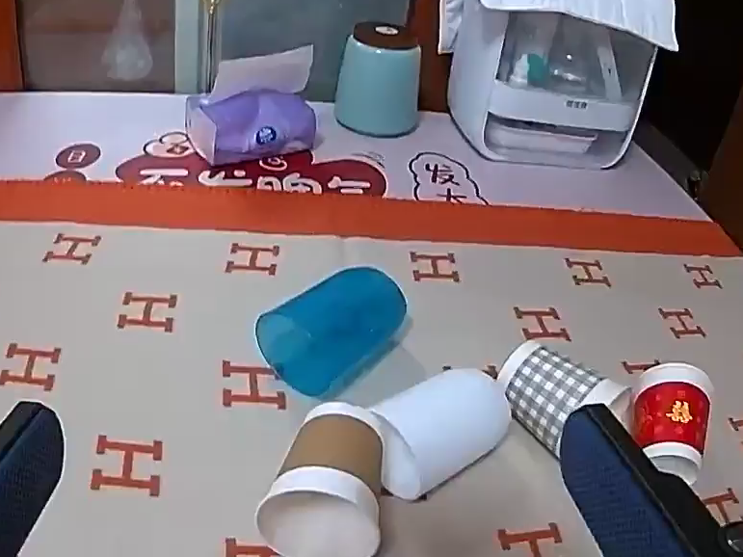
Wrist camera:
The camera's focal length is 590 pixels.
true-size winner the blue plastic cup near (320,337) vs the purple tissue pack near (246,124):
the purple tissue pack
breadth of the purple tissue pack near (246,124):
8.0 centimetres
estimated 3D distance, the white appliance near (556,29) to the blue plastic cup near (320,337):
53.1 centimetres
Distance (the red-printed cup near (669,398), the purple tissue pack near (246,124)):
51.8 centimetres
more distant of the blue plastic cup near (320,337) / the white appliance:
the white appliance
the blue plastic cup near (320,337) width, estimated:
7.5 centimetres
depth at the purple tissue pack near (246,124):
67.3 centimetres
